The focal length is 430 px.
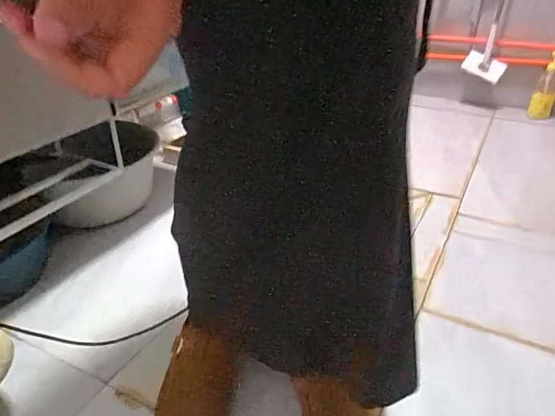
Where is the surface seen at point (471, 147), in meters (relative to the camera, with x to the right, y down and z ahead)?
(0.743, -0.230, 1.630)

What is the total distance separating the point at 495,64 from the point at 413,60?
144.3cm

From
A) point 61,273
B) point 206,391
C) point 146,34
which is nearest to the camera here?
point 146,34

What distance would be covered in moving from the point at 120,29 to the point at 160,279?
0.79m

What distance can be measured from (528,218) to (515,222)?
0.04m

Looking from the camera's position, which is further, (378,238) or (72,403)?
(72,403)

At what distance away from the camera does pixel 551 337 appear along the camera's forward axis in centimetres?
103.4

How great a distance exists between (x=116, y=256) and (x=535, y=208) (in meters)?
1.29

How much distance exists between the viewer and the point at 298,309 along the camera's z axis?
485 millimetres

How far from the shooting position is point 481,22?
155.7 centimetres

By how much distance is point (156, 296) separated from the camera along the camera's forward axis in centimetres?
91.2

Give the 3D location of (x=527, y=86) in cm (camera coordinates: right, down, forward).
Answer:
(90.6, -44.1, 154.2)

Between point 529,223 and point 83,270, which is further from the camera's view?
point 529,223

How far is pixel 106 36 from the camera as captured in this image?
0.685 ft

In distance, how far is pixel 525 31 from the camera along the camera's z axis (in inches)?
57.46

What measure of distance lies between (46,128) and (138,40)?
63.8 cm

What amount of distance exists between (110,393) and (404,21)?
25.41 inches

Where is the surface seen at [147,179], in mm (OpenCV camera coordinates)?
(-322, -69, 1109)

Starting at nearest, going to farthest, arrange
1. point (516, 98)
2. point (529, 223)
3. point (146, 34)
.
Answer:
point (146, 34), point (529, 223), point (516, 98)

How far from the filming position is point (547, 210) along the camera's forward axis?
4.466 feet

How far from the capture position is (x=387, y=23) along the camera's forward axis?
0.39 m

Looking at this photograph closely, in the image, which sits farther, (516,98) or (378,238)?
(516,98)

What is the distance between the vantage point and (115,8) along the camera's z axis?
0.21m
